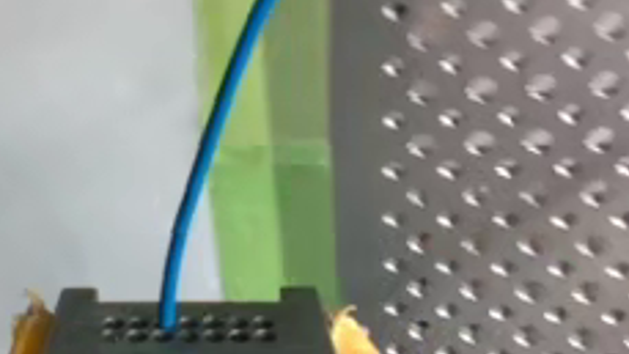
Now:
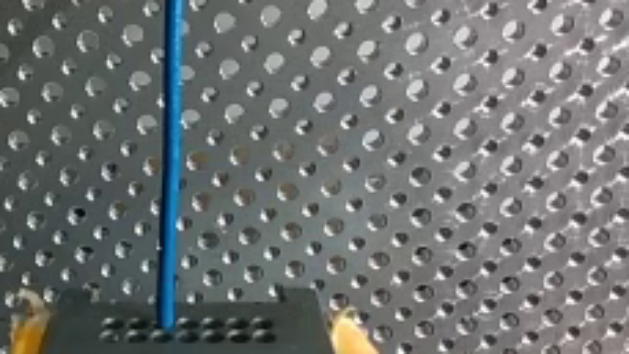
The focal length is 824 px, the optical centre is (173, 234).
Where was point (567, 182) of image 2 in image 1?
out of view
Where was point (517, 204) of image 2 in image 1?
out of view
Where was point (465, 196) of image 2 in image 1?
out of view
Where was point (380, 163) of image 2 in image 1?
out of view
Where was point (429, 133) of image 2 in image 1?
out of view
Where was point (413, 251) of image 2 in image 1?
out of view
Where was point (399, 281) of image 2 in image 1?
out of view
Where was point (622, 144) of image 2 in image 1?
out of view
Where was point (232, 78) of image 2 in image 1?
out of view
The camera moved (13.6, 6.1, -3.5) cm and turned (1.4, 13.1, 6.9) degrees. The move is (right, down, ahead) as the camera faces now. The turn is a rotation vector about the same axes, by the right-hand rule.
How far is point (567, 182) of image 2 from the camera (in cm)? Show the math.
Same point in image 1: out of view, so can't triangulate
Estimated depth ~ 37.7 cm
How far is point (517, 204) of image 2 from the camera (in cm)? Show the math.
Same point in image 1: out of view, so can't triangulate
Estimated depth ~ 38.6 cm
